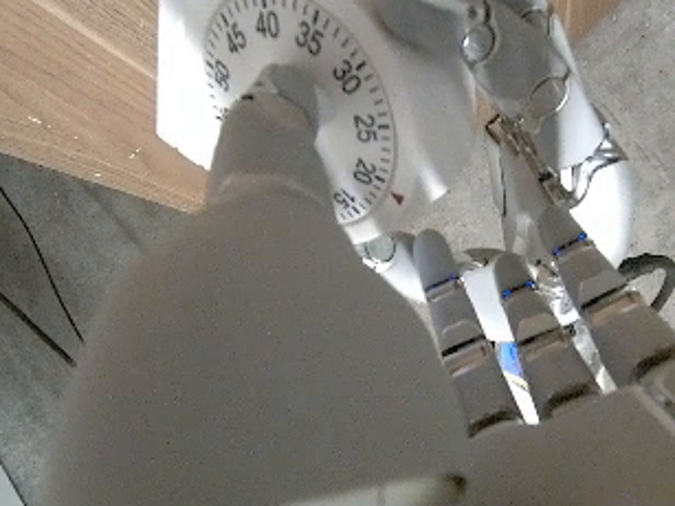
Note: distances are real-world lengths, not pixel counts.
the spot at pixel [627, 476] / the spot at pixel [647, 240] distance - 0.889 metres
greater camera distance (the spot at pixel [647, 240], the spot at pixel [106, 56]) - the spot at pixel [647, 240]
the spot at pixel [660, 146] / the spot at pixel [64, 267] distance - 1.198 metres
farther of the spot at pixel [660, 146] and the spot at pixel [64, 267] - the spot at pixel [64, 267]
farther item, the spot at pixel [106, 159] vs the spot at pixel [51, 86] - the spot at pixel [106, 159]
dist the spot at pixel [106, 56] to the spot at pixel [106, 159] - 0.102 metres
